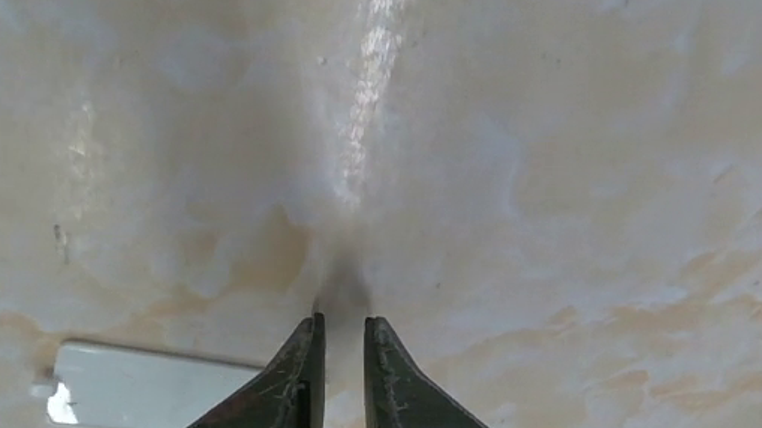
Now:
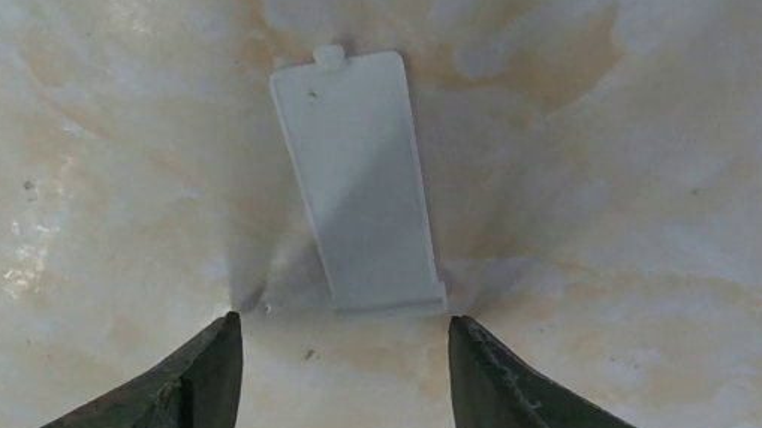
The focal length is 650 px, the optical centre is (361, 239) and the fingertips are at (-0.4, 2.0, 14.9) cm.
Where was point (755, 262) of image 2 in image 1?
[527, 307]
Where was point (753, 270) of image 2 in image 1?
[530, 313]
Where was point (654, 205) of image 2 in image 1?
[418, 308]
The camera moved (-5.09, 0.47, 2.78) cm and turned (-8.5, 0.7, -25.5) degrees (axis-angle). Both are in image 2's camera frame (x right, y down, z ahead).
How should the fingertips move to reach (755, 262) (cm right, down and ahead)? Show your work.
In image 1: (527, 307)
Lens distortion: small
Without the rotation = (527, 307) rotated by (8.5, -0.7, 25.5) degrees = (493, 275)
Parallax in x = 493 - 755 = -262 px
Pixels from centre = 493 - 361 = 132 px
Depth = (focal length · move right - pixels from centre · move ahead) / parallax = (650 · (-5.09) - 132 · 2.78) / (-262) = (-3308.5 - 366.96) / (-262) = -3675.46 / (-262) = 14.0 cm
Right of the camera = (x - centre x) · depth / focal length = (755 - 361) · 14.0 / 650 = 8.5 cm
Down from the camera = (y - centre y) · depth / focal length = (262 - 239) · 14.0 / 650 = 0.5 cm
Offset = (right, down, depth) - fingertips = (8.5, 0.5, 14.0) - (-0.4, 2.0, 14.9) = (8.9, -1.5, -0.9) cm
Is that point where the fingertips would close? no
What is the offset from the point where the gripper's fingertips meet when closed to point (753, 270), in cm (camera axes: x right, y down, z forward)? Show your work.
In image 1: (530, 313)
Lens distortion: small
Without the rotation = (530, 313) rotated by (8.5, -0.7, 25.5) degrees = (493, 282)
Parallax in x = 493 - 753 = -260 px
Pixels from centre = 493 - 361 = 132 px
Depth = (focal length · move right - pixels from centre · move ahead) / parallax = (650 · (-5.09) - 132 · 2.78) / (-260) = (-3308.5 - 366.96) / (-260) = -3675.46 / (-260) = 14.1 cm
Right of the camera = (x - centre x) · depth / focal length = (753 - 361) · 14.1 / 650 = 8.5 cm
Down from the camera = (y - centre y) · depth / focal length = (270 - 239) · 14.1 / 650 = 0.7 cm
Offset = (right, down, depth) - fingertips = (8.5, 0.7, 14.1) - (-0.4, 2.0, 14.9) = (8.9, -1.3, -0.8) cm
Is that point where the fingertips would close? no
